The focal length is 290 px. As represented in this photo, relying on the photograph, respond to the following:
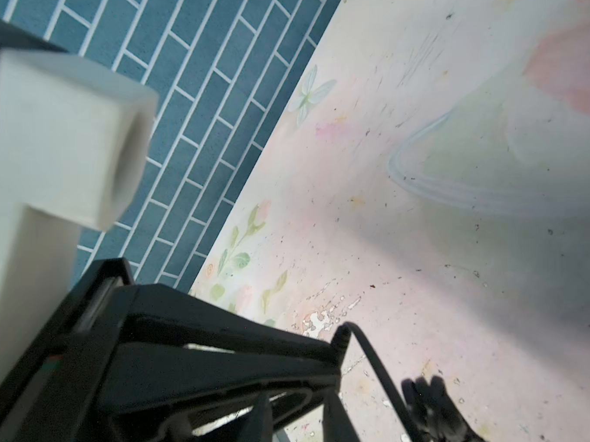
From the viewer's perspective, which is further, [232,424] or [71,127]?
[232,424]

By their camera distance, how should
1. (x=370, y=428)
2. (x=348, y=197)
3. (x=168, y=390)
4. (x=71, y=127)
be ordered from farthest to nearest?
(x=348, y=197)
(x=370, y=428)
(x=168, y=390)
(x=71, y=127)

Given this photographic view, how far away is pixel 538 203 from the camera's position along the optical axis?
0.652 feet

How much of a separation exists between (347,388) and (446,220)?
15.8cm

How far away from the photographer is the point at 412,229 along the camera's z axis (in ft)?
0.862

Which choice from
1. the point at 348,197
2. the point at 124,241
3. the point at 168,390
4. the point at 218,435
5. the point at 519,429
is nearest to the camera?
the point at 168,390

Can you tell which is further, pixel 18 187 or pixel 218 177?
pixel 218 177

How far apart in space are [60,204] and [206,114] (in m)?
0.542

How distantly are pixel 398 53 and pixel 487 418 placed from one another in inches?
14.28

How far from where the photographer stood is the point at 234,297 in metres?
0.443

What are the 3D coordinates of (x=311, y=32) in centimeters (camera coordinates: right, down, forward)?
(3.4, -34.9, 60.5)

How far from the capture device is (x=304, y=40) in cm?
60.3

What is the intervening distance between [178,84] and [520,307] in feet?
1.812

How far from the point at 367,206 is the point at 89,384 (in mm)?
276

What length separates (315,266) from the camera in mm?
336

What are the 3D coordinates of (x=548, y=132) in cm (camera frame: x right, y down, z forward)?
(17.9, -5.9, 21.3)

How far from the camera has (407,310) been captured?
0.237 m

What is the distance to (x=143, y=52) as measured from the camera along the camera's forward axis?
0.483 m

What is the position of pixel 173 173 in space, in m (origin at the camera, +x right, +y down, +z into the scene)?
(-0.232, -0.083, 0.561)

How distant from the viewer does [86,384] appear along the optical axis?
0.074 metres

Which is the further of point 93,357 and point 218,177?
point 218,177

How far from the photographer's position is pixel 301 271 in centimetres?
35.0

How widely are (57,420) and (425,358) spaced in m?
0.217
